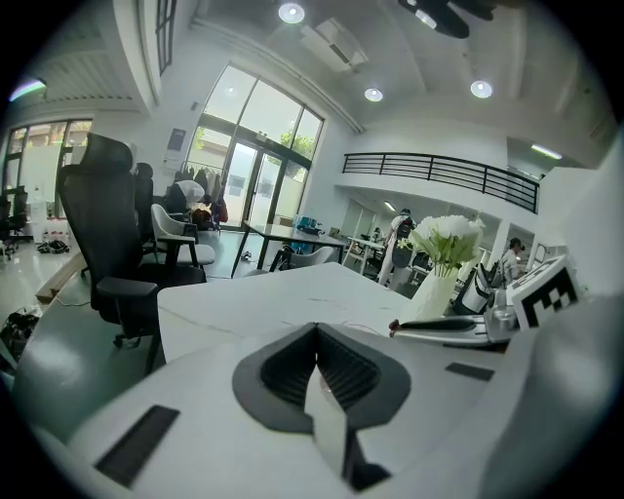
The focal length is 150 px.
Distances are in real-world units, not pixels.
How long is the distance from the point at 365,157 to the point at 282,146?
2.796 m

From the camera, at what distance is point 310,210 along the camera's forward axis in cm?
488.2

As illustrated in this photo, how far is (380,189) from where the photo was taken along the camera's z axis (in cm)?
398.9

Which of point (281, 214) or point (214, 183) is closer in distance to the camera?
point (214, 183)

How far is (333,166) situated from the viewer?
482.4cm

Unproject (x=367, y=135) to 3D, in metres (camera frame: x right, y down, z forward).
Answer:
(1.940, -4.147, 4.294)

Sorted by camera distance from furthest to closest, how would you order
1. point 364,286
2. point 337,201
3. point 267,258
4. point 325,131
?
1. point 337,201
2. point 325,131
3. point 267,258
4. point 364,286

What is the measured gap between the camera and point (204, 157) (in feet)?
8.321

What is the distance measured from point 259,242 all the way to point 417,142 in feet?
17.088

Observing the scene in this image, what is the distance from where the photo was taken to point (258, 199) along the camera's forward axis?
384.8 centimetres

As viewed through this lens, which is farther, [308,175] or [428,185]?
[308,175]

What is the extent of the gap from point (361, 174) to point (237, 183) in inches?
148.70

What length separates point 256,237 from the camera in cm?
361.0

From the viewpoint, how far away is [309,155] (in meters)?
4.343

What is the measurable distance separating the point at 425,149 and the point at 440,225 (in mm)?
4952

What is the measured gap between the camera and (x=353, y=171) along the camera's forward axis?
188.23 inches

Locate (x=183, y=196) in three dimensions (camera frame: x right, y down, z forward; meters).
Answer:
(-2.251, -0.966, 1.995)

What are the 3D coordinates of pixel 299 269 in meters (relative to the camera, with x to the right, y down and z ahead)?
(-0.050, 0.069, 0.561)

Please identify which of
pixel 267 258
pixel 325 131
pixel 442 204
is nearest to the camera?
pixel 267 258

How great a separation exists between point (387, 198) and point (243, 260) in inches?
212.59

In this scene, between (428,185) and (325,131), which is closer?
(428,185)

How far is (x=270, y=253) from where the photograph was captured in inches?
110.93

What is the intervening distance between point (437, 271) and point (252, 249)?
2933 millimetres
